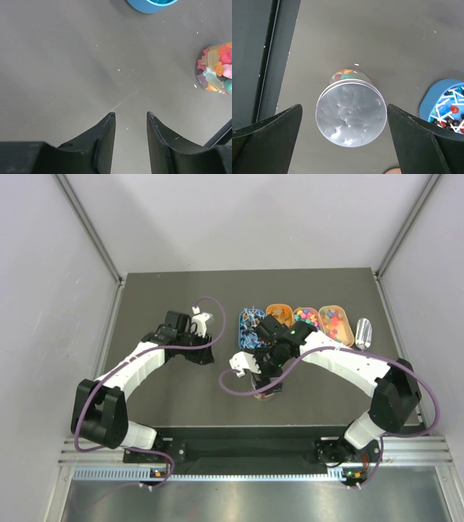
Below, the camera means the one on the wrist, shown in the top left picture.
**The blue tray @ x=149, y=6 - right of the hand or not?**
Yes.

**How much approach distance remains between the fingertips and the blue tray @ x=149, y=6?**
About 4.9 inches.

